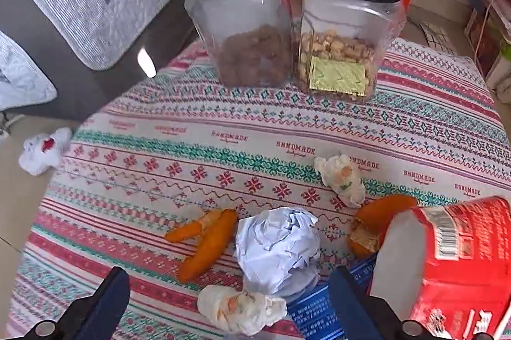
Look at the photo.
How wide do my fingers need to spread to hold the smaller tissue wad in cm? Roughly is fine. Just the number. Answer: 4
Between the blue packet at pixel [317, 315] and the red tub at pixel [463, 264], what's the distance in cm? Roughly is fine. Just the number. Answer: 11
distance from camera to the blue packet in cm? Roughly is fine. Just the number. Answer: 19
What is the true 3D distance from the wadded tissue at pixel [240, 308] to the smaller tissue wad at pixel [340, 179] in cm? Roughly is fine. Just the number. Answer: 16
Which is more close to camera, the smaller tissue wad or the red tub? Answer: red tub
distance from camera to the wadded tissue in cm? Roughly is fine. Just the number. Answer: 19
